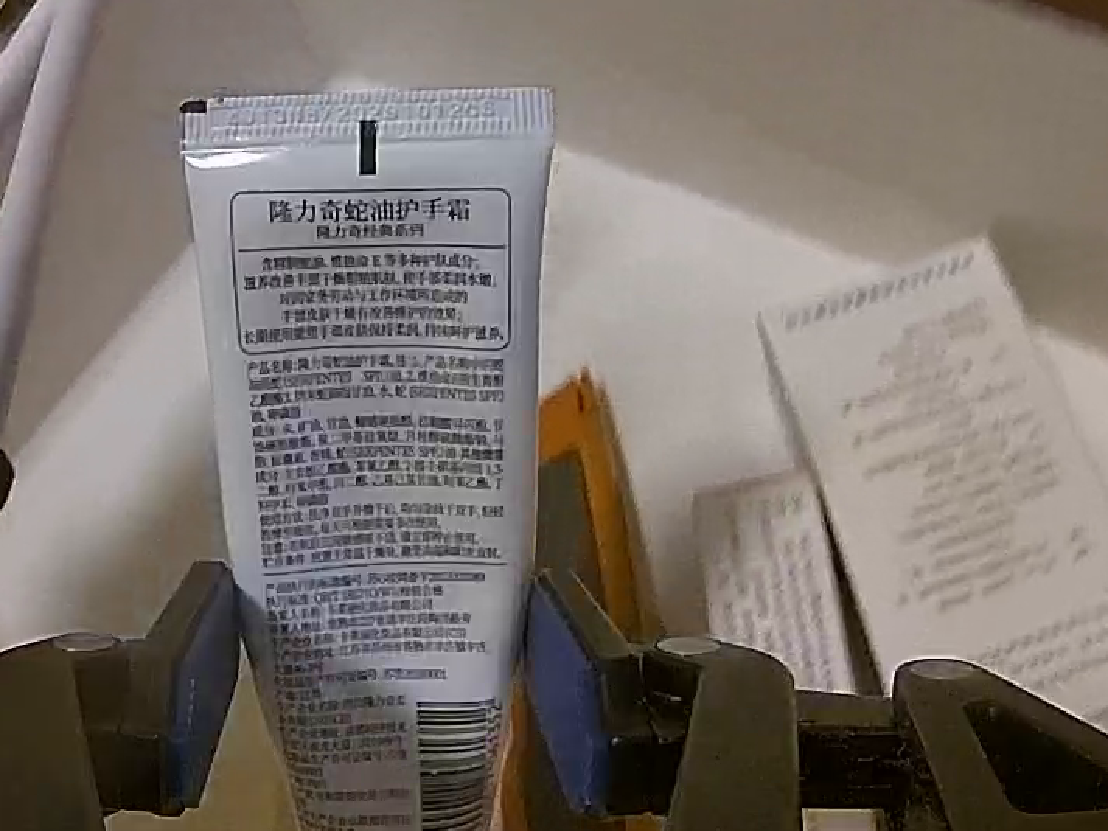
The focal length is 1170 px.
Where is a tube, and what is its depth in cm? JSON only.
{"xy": [372, 393], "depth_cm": 13.1}
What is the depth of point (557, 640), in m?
0.121
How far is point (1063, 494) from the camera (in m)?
0.209
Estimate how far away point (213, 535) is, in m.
0.318
